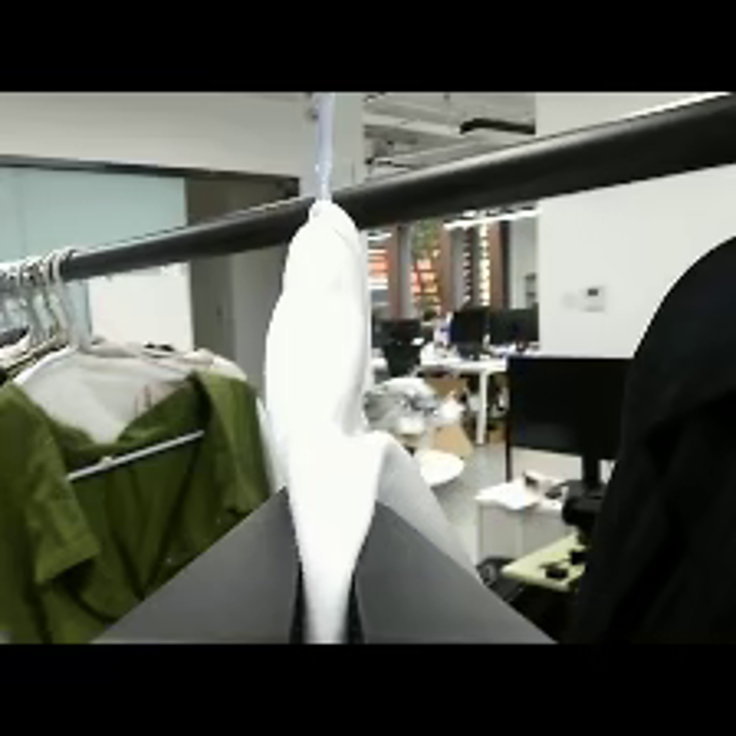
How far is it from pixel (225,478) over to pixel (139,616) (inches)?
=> approx. 27.1 inches
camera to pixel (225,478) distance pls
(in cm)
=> approx. 83.5 centimeters
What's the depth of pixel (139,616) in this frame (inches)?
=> approx. 5.9 inches
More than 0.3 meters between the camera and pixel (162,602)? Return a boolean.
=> false
